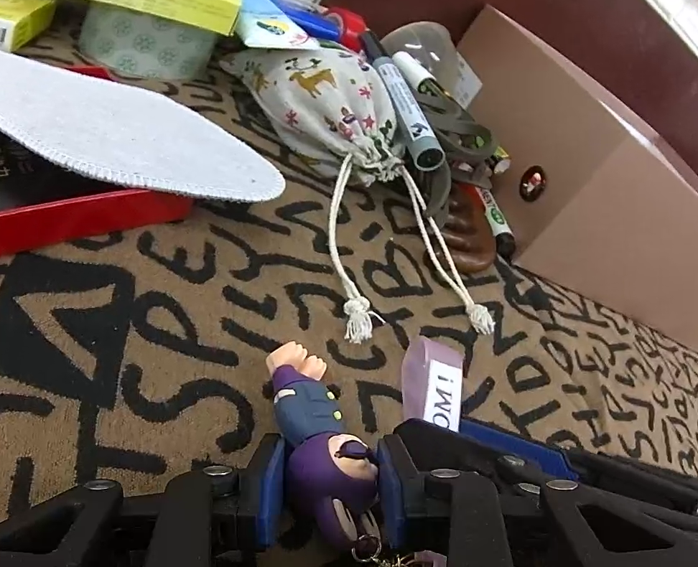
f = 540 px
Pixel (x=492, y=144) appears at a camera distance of thirty-one centimetres.
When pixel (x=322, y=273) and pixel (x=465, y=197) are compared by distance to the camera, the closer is pixel (x=322, y=273).
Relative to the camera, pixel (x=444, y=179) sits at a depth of thirty centimetres.
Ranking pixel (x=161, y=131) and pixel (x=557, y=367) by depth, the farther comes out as pixel (x=557, y=367).
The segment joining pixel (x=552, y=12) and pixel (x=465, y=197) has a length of thirty centimetres.
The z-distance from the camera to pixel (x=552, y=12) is forty-nine centimetres.
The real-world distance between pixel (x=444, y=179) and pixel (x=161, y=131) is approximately sixteen centimetres.
